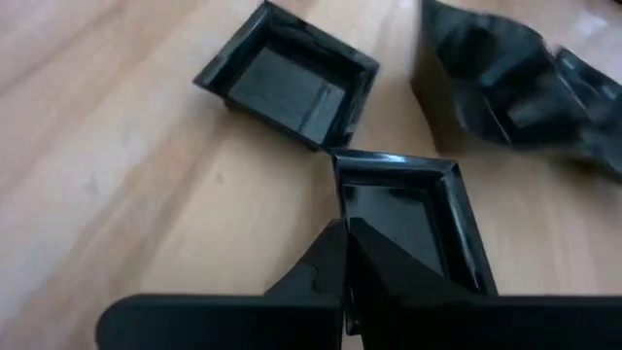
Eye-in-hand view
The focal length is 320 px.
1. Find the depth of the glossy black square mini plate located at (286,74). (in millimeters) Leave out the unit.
141
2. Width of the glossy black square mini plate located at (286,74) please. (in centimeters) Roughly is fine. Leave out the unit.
6
